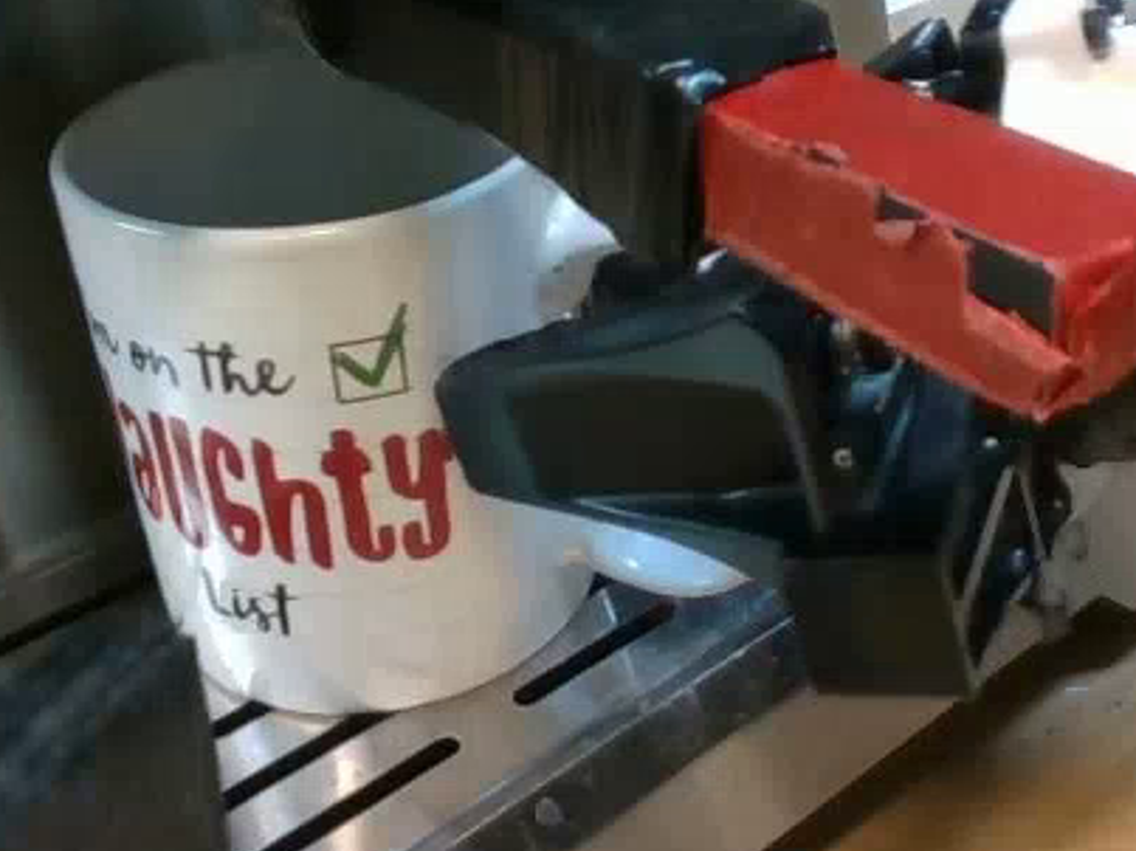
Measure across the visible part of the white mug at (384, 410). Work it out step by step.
True size: about 12.1 cm
Endpoints: (249, 56), (487, 680)
Size in the image = sqrt((487 - 249)^2 + (680 - 56)^2) = 668 px
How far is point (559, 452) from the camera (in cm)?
25.0
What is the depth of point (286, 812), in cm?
28.2
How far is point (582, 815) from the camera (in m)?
0.290
